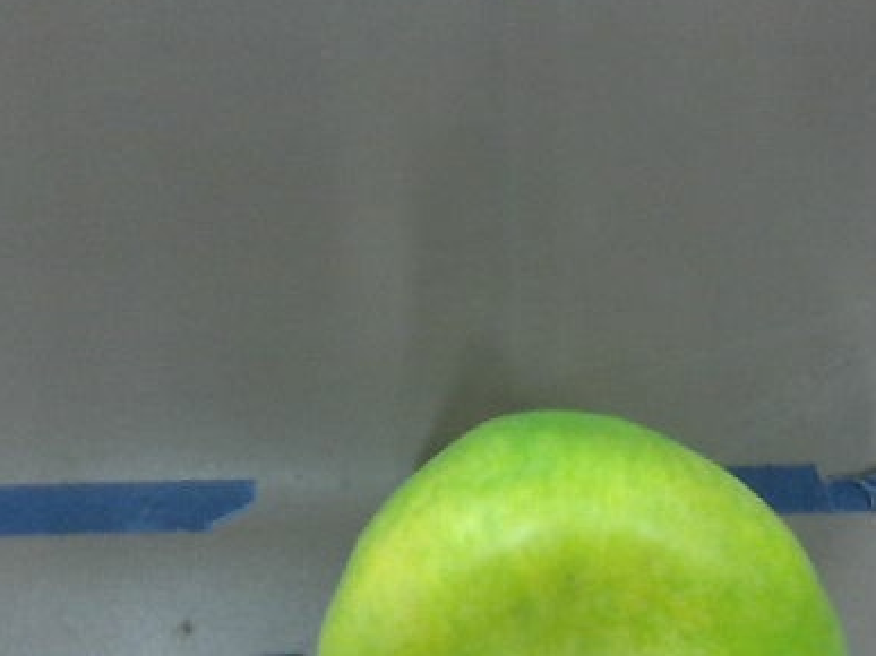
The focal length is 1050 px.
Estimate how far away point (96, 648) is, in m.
0.204
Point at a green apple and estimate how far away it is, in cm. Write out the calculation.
Position in the image: (585, 636)
Endpoints: (324, 623), (838, 623)
Apparent span = 838 - 324 = 514 px
Actual span ~ 8.4 cm
Depth = focal length * actual span / apparent span = 1050 * 8.4 / 514 = 17.2 cm
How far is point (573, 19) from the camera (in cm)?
20.2
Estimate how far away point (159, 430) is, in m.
0.203
